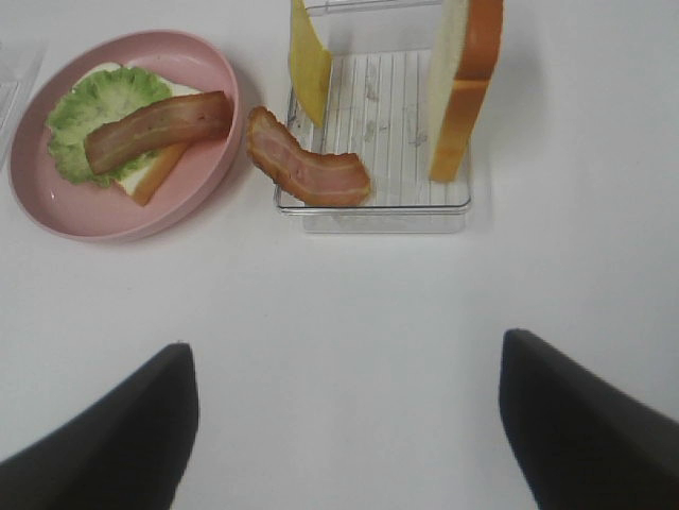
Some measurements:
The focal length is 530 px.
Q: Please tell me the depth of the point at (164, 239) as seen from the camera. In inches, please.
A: 16.7 in
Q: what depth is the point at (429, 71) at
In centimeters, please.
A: 43.1 cm
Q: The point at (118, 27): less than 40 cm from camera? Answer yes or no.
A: No
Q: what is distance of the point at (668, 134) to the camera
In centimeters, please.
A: 38.0 cm
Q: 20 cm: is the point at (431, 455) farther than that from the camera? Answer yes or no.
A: Yes
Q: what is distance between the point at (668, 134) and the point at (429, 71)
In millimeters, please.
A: 180 mm
